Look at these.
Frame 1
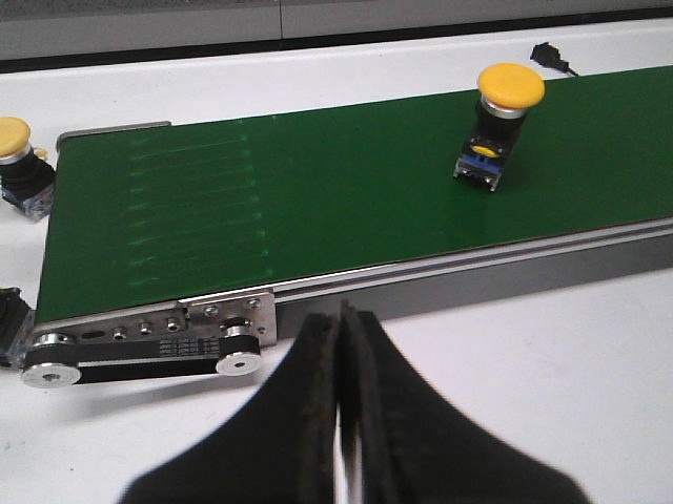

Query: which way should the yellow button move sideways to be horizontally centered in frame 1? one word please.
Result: left
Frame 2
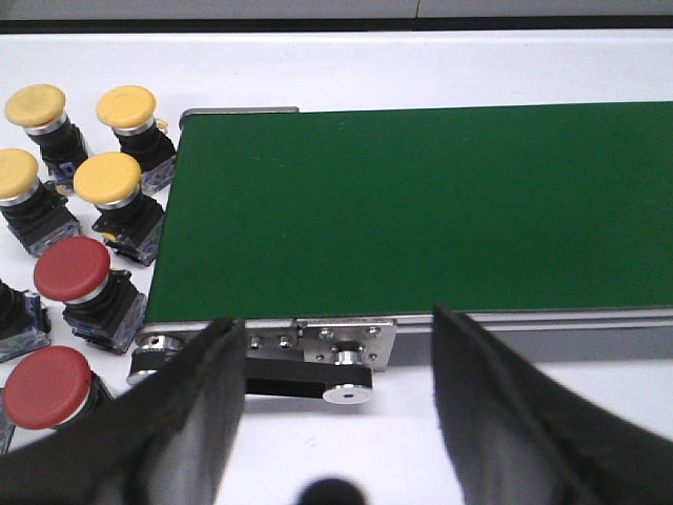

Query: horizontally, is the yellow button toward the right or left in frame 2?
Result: left
